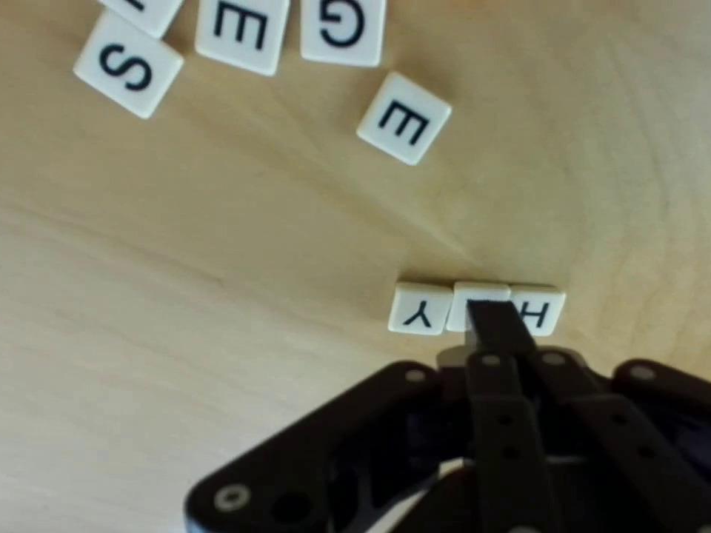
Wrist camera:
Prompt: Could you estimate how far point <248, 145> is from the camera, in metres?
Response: 0.148 m.

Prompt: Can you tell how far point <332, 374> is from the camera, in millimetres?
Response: 199 mm.

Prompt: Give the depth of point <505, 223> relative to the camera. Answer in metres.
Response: 0.161 m.

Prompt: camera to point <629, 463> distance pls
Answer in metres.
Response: 0.083 m.

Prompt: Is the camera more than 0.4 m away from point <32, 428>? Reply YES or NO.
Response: NO.

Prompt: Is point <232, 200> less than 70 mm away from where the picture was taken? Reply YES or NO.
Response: NO.

